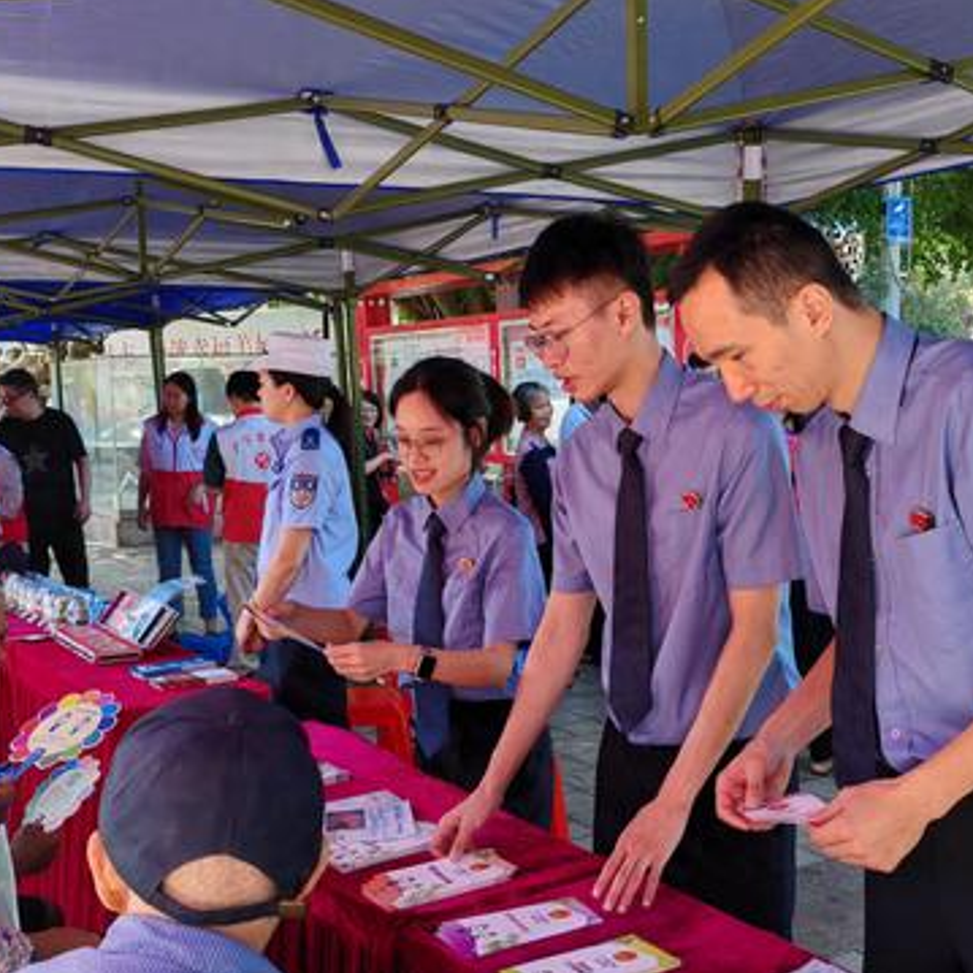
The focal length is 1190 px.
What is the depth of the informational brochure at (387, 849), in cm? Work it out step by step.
Edges: (327, 855), (432, 841)
True span ≈ 17.9 cm
Span in pixels = √((432 - 327)² + (855 - 841)²) = 106 px
Distance from the camera = focal length × true span / span in pixels = 1190 × 17.9 / 106 = 201.0 cm
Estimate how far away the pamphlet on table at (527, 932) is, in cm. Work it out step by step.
Edges: (442, 942), (596, 912)
True span ≈ 22.3 cm
Span in pixels = √((596 - 442)² + (942 - 912)²) = 157 px
Distance from the camera = focal length × true span / span in pixels = 1190 × 22.3 / 157 = 169.0 cm
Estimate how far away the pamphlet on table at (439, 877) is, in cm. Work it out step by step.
Edges: (367, 899), (510, 862)
True span ≈ 23.4 cm
Span in pixels = √((510 - 367)² + (899 - 862)²) = 148 px
Distance from the camera = focal length × true span / span in pixels = 1190 × 23.4 / 148 = 188.1 cm
